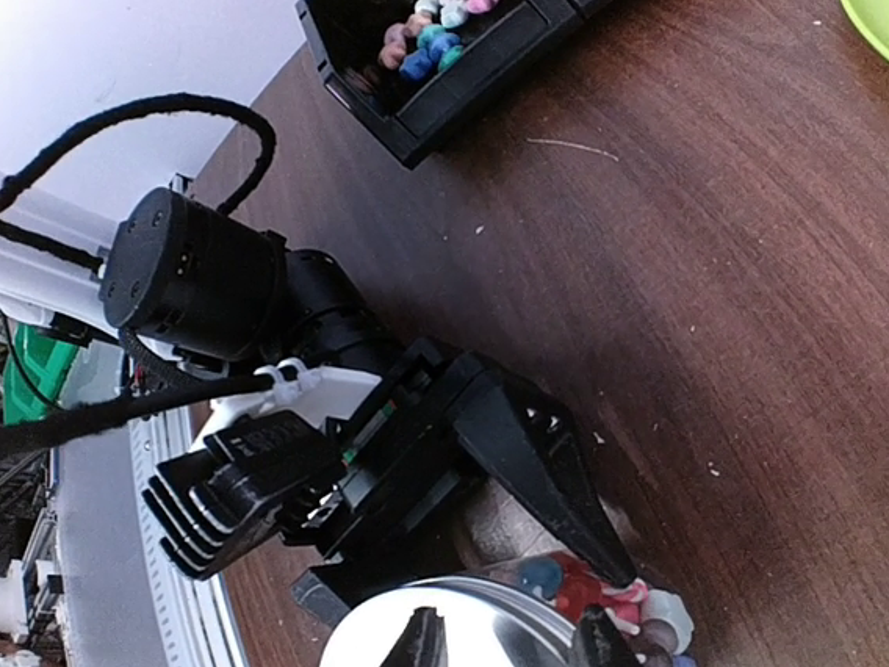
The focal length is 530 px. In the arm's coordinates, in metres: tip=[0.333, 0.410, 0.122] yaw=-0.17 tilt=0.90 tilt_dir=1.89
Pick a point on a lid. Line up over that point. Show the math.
Lid: pixel (507, 638)
Spot straight below the gripper: (537, 618)
Error right in the image ≈ -0.005 m
Error up in the image ≈ -0.004 m
Image right, in the arm's axes = (cos(yaw), sin(yaw)) = (cos(-0.17), sin(-0.17)) = (0.986, -0.169)
Image up, in the arm's axes = (-sin(yaw), cos(yaw)) = (0.169, 0.986)
Move = error right * image right + error up * image up = -0.005 * (0.986, -0.169) + (-0.004) * (0.169, 0.986) = (-0.006, -0.003) m
Target = tip + move = (0.333, 0.410) + (-0.006, -0.003) = (0.327, 0.407) m
Length of the move = sqrt((-0.006)^2 + (-0.003)^2) = 0.007 m
Lined up already (within 0.02 m)? 0.007 < 0.02, so yes
